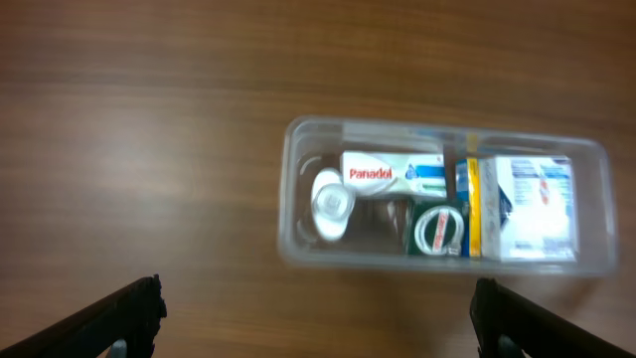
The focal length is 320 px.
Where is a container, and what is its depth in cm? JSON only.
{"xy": [288, 189], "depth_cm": 38.4}
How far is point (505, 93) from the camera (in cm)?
43.0
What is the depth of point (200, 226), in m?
0.369
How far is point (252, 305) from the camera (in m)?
0.359
